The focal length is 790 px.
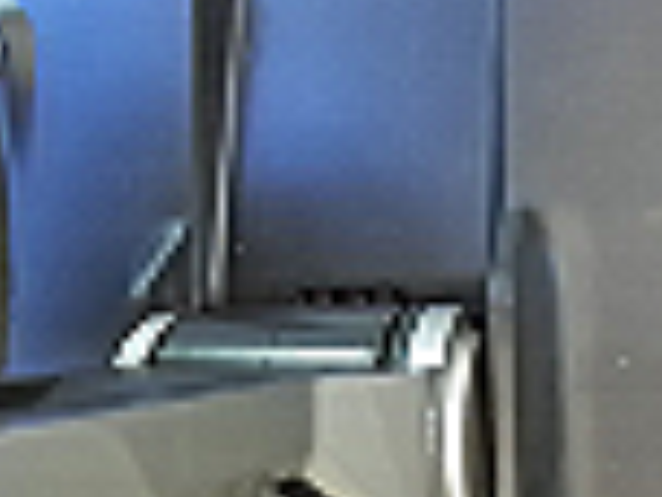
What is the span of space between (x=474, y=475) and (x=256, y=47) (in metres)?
0.307

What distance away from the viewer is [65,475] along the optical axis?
0.171 metres

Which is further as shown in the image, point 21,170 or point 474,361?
point 21,170

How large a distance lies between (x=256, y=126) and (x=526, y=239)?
0.198 metres

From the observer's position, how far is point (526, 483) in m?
0.355

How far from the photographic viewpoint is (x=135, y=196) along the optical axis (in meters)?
0.506

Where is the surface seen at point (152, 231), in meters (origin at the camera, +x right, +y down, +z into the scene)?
(-0.110, -0.010, 0.497)

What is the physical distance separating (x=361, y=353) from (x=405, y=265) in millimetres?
119

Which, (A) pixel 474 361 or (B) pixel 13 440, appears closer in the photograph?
(B) pixel 13 440

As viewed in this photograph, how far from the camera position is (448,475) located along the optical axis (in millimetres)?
326

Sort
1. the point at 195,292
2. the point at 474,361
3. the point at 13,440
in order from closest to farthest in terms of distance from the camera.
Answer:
the point at 13,440, the point at 474,361, the point at 195,292

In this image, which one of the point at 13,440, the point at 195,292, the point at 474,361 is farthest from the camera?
the point at 195,292

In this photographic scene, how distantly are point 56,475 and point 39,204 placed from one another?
0.393 m

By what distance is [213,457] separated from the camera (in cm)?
20.6

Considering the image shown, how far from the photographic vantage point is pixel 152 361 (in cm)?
38.9

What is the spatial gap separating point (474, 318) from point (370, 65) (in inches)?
7.32

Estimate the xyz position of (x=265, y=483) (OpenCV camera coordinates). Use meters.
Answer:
(-0.020, 0.071, 0.235)

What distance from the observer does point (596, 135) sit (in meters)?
0.386

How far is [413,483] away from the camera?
308mm

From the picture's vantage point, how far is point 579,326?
1.228 ft

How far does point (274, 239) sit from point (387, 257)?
7.4cm

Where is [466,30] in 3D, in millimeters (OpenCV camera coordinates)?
(77, -124, 455)
